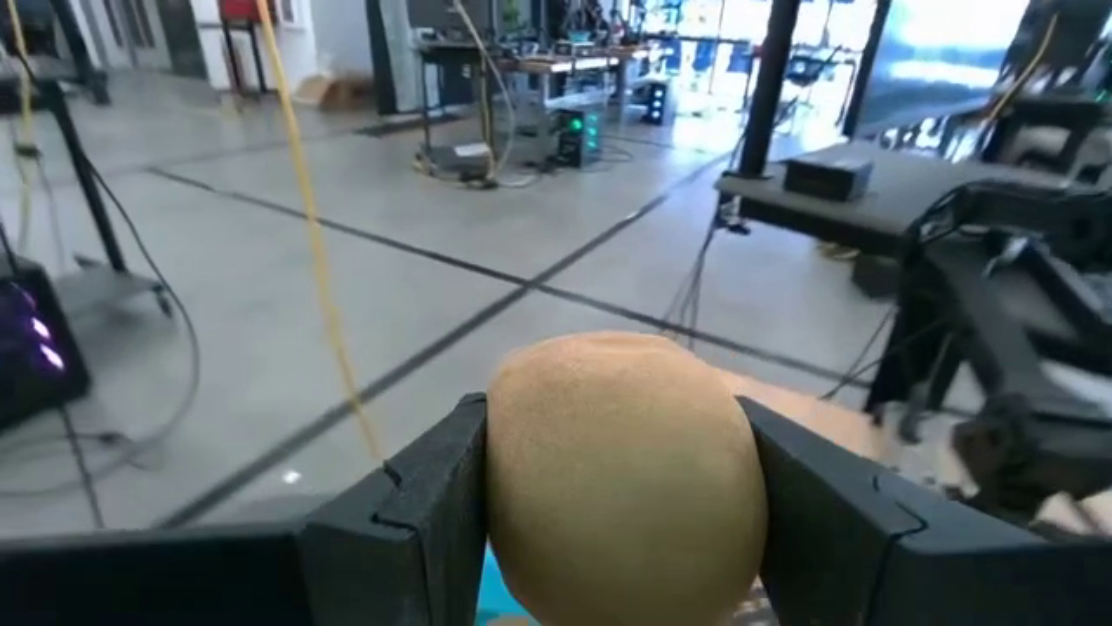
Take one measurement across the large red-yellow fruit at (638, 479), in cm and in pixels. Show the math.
Physical size ≈ 4.3 cm
Endpoints: (487, 479), (761, 479)
Size in pixels = 761 − 487 = 274 px
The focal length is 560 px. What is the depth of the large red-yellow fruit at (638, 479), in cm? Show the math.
Depth = focal length × physical size / size in pixels = 560 × 4.3 / 274 = 8.8 cm
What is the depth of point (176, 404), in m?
1.959
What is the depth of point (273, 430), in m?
1.864
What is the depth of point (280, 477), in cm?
168.8
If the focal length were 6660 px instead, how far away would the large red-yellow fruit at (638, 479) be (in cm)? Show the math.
Depth = focal length × physical size / size in pixels = 6660 × 4.3 / 274 = 104.5 cm
